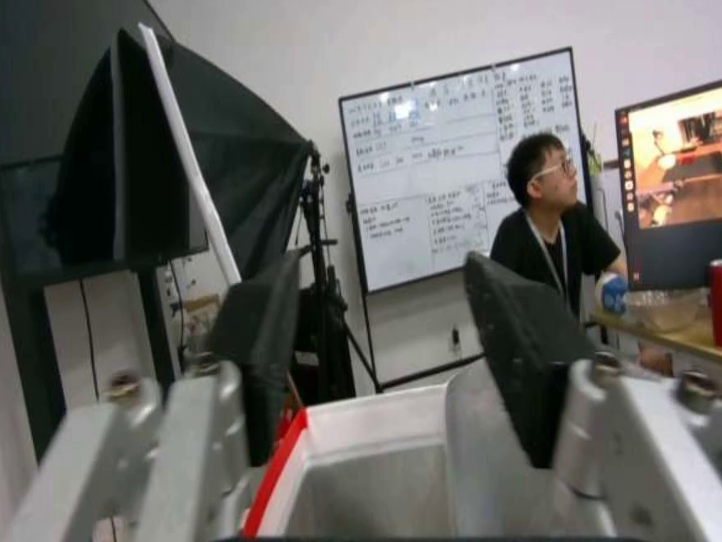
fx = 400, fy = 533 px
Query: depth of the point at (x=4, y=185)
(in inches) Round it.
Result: Approximately 23 inches.
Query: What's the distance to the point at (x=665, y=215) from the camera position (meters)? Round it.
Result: Estimated at 1.05 meters.
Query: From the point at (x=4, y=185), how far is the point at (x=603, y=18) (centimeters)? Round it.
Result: 322 centimeters or so.
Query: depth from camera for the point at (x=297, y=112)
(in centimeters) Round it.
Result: Estimated at 245 centimeters.
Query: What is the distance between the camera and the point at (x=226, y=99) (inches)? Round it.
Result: Maybe 44 inches.
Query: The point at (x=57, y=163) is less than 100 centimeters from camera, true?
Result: yep
